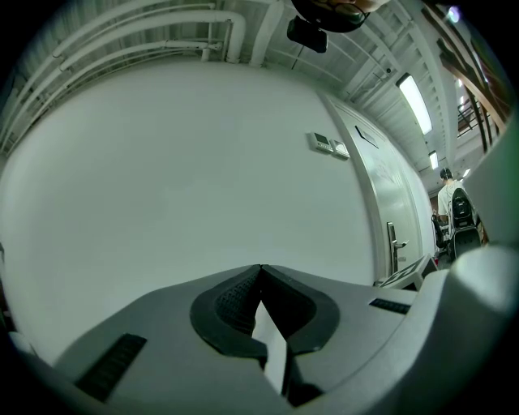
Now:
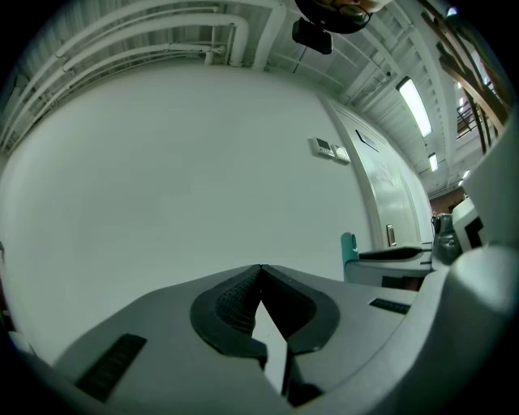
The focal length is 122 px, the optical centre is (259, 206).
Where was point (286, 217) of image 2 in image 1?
[283, 214]
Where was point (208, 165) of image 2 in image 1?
[202, 161]
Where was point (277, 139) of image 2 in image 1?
[274, 133]
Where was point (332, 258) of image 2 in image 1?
[332, 256]
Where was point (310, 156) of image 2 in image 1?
[308, 151]
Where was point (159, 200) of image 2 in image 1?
[151, 197]
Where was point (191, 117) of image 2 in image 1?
[186, 114]
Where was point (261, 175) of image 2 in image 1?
[256, 170]
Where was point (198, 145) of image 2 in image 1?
[191, 141]
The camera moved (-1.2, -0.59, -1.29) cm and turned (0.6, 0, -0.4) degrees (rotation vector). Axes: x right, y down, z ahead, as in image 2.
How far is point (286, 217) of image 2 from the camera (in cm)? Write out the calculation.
In image 1: (283, 214)
Lens distortion: small
With the camera's turn undone = (283, 214) rotated by (-0.6, 0, 0.4) degrees = (283, 215)
Disparity in x = 283 − 286 = -3 px, too small to triangulate
Depth by eye ≈ 31.2 cm
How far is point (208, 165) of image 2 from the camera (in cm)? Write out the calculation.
In image 1: (202, 161)
Lens distortion: too large to triangulate
Depth by eye ≈ 29.6 cm
